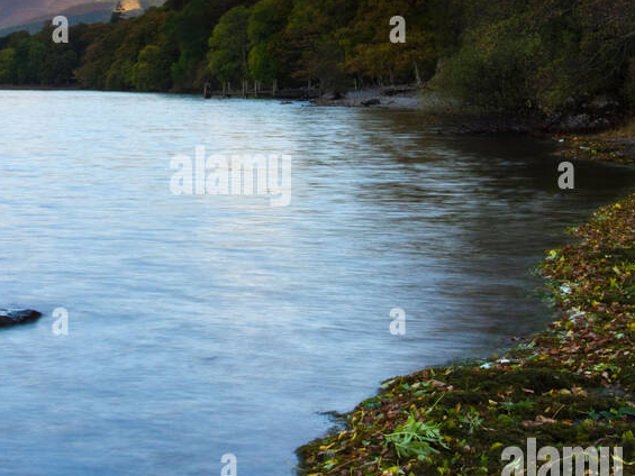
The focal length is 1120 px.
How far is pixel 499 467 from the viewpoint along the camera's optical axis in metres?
8.87

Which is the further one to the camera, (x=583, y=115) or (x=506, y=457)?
(x=583, y=115)

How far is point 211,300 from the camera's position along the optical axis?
19.0 meters

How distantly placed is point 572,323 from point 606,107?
3729 cm

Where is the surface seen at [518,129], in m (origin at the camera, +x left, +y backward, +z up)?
(-9.84, -56.02, 5.34)

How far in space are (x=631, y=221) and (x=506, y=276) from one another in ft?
14.8

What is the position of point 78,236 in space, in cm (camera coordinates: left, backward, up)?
(582, -2691, 4)

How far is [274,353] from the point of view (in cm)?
1497

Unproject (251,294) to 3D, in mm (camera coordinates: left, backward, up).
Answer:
(1154, -19368, -983)

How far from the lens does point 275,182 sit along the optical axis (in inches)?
1519

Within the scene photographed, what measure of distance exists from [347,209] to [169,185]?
9582 mm

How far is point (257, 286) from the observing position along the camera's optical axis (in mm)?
20079

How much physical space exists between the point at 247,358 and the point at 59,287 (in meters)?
6.69

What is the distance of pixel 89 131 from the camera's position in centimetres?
7410

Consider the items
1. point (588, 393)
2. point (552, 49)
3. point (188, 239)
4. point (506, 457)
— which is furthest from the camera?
point (552, 49)

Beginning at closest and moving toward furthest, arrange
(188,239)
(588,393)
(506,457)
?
(506,457), (588,393), (188,239)

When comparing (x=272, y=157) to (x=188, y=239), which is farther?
(x=272, y=157)

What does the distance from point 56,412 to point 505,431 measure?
17.4ft

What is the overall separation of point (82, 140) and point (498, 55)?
26.1 meters

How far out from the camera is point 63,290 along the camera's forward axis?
784 inches

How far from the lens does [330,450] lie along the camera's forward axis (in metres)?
10.5

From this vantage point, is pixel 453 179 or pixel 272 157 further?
pixel 272 157

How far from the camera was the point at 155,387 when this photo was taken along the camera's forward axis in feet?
44.1
